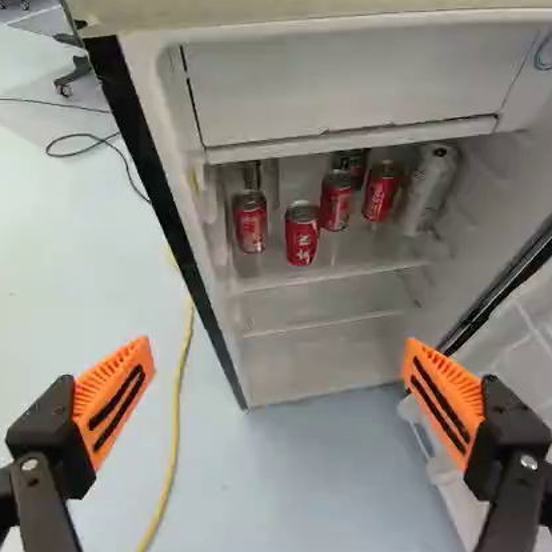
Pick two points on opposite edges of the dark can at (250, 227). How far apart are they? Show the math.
True size ≈ 10.5 cm
Endpoints: (248, 191), (252, 252)
Apparent size = sqrt((252 - 248)^2 + (252 - 191)^2) = 61 px
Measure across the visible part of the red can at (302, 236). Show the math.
True size ≈ 10.7 cm
Endpoints: (302, 200), (302, 264)
Apparent size = 264 - 200 = 64 px
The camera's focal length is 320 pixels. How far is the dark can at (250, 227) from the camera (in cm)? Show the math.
Distance from the camera = focal length * true size / apparent size = 320 * 10.5 / 61 = 55.1 cm
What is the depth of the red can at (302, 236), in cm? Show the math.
Distance from the camera = focal length * true size / apparent size = 320 * 10.7 / 64 = 53.5 cm
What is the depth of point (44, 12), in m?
3.081
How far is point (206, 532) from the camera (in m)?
0.634
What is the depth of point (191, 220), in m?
0.300
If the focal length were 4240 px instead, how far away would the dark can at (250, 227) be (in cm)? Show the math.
Distance from the camera = focal length * true size / apparent size = 4240 * 10.5 / 61 = 729.8 cm
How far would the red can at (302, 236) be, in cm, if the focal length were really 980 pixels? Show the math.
Distance from the camera = focal length * true size / apparent size = 980 * 10.7 / 64 = 163.8 cm
